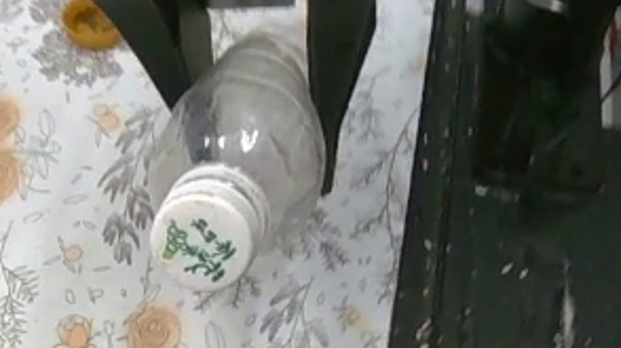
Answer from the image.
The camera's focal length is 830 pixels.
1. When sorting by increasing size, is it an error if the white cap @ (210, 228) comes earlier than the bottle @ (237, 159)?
No.
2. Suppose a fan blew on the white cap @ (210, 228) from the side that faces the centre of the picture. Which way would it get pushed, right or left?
Left.
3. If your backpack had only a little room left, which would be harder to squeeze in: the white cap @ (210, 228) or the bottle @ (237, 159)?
The bottle.
